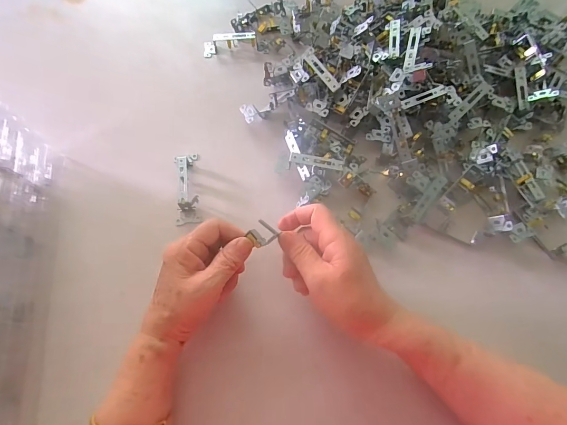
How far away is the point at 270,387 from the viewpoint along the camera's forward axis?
1.150ft

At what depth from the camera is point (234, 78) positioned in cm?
51.8

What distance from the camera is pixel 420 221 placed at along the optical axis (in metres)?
0.399

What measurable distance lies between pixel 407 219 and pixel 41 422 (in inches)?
17.73

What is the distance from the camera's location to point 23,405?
1.104ft

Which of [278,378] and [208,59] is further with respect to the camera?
[208,59]

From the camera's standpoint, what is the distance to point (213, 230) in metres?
0.329

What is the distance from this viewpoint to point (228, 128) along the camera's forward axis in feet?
1.599

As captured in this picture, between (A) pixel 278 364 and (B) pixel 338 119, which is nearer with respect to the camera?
(A) pixel 278 364

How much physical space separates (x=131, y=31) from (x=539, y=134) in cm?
68.5

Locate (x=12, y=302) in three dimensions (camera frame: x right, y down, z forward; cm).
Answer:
(-28.4, 9.5, 34.9)

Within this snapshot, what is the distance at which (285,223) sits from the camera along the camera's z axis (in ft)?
1.146

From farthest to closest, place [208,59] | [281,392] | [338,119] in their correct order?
[208,59]
[338,119]
[281,392]

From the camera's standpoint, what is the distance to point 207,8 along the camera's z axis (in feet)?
1.963

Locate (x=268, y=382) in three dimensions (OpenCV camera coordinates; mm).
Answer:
(-15, 182, 352)

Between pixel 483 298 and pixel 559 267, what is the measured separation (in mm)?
102

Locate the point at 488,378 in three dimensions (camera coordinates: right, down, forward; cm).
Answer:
(17.3, 14.0, 27.5)

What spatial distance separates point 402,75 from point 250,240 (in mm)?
295

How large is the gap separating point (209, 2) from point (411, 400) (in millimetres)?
691

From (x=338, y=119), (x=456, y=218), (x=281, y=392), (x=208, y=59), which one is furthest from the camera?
(x=208, y=59)

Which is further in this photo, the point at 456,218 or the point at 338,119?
the point at 338,119

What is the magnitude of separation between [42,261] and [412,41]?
0.543m

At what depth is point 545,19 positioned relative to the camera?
0.541 m
